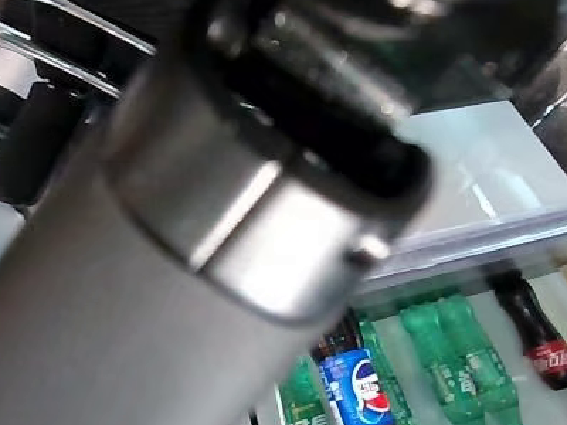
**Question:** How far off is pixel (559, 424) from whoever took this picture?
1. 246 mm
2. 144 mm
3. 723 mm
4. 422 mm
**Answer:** 3.

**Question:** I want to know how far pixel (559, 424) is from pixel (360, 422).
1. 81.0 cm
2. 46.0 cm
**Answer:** 2.

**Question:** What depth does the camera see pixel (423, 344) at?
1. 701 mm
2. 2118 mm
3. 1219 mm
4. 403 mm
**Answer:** 1.

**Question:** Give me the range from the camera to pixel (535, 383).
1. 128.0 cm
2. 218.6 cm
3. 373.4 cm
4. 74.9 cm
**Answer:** 4.

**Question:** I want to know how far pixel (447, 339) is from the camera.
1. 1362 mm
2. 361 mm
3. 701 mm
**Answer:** 3.

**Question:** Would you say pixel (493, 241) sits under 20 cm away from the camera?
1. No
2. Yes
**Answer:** 1.

